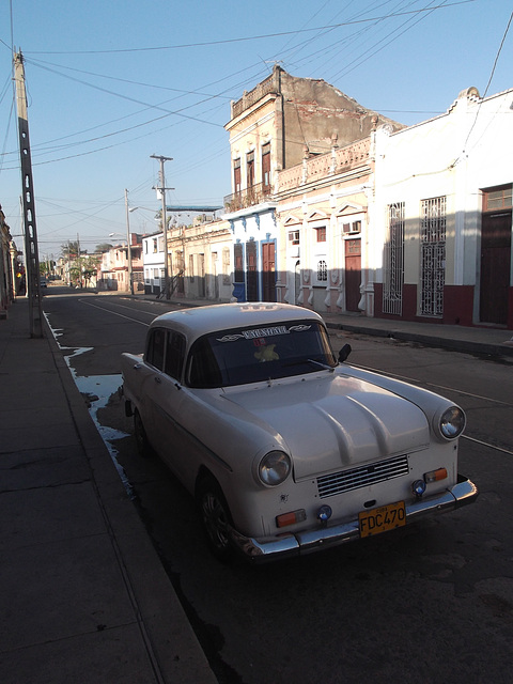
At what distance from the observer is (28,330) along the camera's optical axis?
1972 cm

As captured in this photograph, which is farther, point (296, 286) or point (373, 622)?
point (296, 286)

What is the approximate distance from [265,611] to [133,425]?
172 inches

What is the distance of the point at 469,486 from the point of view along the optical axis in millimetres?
3590

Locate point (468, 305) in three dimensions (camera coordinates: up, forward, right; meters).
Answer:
(1.09, 16.14, 6.24)

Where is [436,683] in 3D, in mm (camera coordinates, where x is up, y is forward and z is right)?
(-1515, 2434, 799)

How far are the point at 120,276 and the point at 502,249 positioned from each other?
69.7m

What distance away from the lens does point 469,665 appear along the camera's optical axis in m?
2.53

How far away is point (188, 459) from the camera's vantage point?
12.7 ft

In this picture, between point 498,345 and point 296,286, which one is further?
point 296,286

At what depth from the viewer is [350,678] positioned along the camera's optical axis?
249 centimetres

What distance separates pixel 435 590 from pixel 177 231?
46276 mm

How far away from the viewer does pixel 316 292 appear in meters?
24.7

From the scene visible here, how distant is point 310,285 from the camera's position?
25047 mm

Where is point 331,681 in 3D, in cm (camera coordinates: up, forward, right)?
(-153, 248, 34)

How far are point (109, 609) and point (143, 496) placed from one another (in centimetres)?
186

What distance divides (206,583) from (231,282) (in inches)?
1294

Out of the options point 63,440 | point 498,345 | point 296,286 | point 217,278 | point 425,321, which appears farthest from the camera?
point 217,278

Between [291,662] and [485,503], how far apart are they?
7.55 ft

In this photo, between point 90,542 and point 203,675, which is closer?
point 203,675

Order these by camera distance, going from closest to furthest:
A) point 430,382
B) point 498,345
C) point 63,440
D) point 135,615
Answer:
1. point 135,615
2. point 63,440
3. point 430,382
4. point 498,345

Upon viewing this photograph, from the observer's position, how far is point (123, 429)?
22.7 feet

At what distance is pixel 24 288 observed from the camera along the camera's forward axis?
7306 cm
